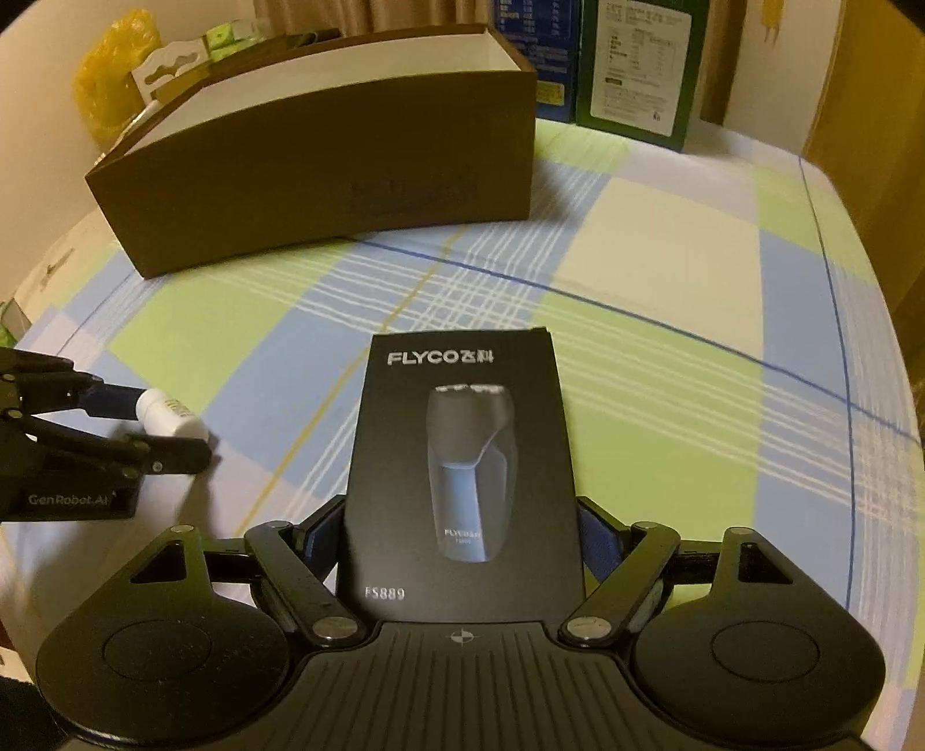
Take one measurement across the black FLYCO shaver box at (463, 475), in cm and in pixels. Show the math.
Real size ≈ 6.8 cm
Endpoints: (349, 473), (572, 477)
Apparent size = √((572 − 349)² + (477 − 473)²) = 223 px
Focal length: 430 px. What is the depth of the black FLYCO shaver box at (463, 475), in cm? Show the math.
Depth = focal length × real size / apparent size = 430 × 6.8 / 223 = 13.1 cm
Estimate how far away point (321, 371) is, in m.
0.230
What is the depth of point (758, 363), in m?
0.218
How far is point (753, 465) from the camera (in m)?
0.183
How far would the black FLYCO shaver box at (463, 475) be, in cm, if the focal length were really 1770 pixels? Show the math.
Depth = focal length × real size / apparent size = 1770 × 6.8 / 223 = 54.0 cm
